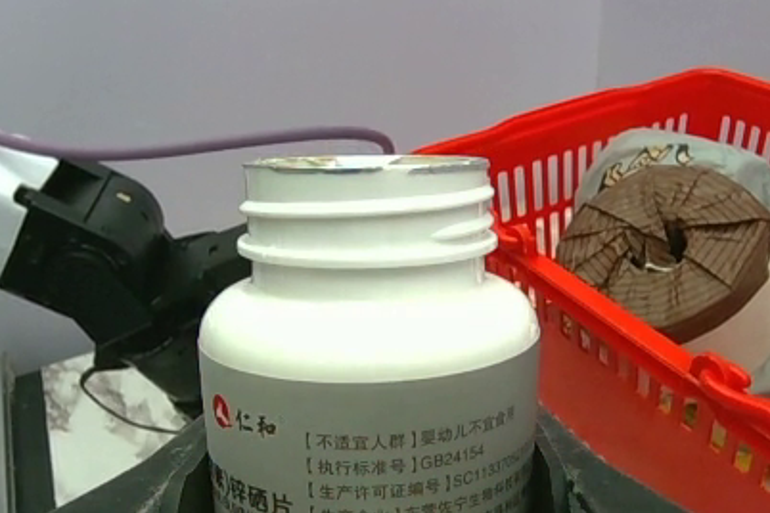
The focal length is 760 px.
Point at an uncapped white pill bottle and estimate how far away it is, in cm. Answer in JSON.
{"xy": [368, 490], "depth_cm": 9.5}
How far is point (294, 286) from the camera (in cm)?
9.9
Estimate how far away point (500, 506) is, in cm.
10.4
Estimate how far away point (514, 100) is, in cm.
90.1
